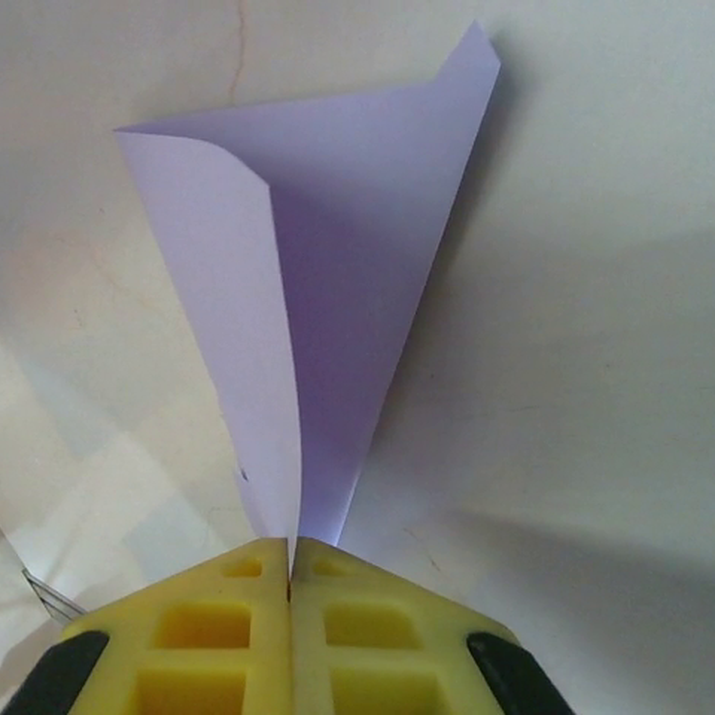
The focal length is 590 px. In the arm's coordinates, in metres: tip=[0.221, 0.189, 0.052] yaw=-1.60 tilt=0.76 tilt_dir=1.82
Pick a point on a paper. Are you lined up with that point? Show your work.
Paper: pixel (365, 298)
Spot straight below the gripper: (425, 433)
Error right in the image: about -0.009 m
Error up in the image: about 0.034 m
Image right, in the arm's axes = (cos(yaw), sin(yaw)) = (cos(-1.60), sin(-1.60)) = (-0.029, -1.000)
Image up, in the arm's axes = (-sin(yaw), cos(yaw)) = (1.000, -0.029)
Move = error right * image right + error up * image up = -0.009 * (-0.029, -1.000) + 0.034 * (1.000, -0.029) = (0.034, 0.008) m
Target = tip + move = (0.221, 0.189) + (0.034, 0.008) = (0.255, 0.197) m
Length of the move = sqrt(0.034^2 + 0.008^2) = 0.035 m
Lined up (within 0.02 m)? 0.035 >= 0.02, so no
